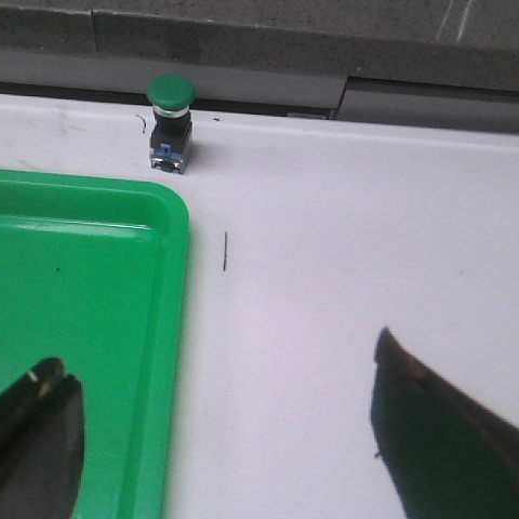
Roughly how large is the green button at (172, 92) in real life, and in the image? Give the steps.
Physical size ~ 3.7 cm
Endpoints: (147, 92), (195, 92)
Size in the image = 195 - 147 = 48 px
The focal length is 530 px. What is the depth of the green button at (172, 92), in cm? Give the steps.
Depth = focal length * physical size / size in the image = 530 * 3.7 / 48 = 40.9 cm
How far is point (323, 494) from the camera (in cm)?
31.7
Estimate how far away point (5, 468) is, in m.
0.081
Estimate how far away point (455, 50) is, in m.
0.448
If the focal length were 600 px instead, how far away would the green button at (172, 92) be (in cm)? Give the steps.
Depth = focal length * physical size / size in the image = 600 * 3.7 / 48 = 46.2 cm
